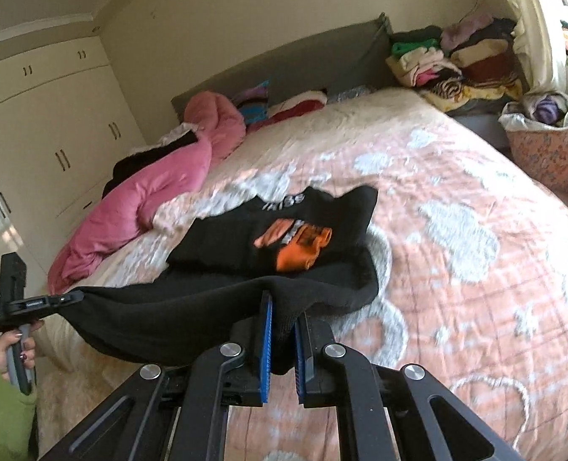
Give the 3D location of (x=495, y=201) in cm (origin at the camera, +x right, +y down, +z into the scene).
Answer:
(31.9, -4.5, 29.1)

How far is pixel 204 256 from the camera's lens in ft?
1.42

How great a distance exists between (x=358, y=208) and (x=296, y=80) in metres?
1.88

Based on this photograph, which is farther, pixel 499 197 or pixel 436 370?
pixel 499 197

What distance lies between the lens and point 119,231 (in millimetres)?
770

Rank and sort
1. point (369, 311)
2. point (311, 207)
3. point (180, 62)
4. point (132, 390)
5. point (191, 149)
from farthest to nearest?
point (180, 62)
point (191, 149)
point (311, 207)
point (369, 311)
point (132, 390)

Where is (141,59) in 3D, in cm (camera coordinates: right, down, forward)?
(-163.1, -198.7, 215.0)

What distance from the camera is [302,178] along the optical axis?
643 millimetres

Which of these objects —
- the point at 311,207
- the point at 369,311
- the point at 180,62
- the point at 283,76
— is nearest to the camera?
the point at 369,311

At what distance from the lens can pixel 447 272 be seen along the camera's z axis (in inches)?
9.52

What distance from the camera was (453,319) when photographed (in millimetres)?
197

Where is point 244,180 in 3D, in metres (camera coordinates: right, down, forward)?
(-0.125, -0.160, 0.813)

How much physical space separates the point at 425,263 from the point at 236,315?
0.733 feet

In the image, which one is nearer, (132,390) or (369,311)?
(132,390)

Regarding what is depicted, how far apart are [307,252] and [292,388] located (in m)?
0.19

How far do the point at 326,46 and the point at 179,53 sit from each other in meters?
1.53

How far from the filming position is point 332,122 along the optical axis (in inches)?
44.82

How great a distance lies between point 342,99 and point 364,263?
1762 millimetres

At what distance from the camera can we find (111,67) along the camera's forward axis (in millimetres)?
2222

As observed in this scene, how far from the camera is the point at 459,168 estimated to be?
40.4 centimetres

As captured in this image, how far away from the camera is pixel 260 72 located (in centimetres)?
188.3

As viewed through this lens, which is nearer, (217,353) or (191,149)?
(217,353)

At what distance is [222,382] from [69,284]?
1001mm
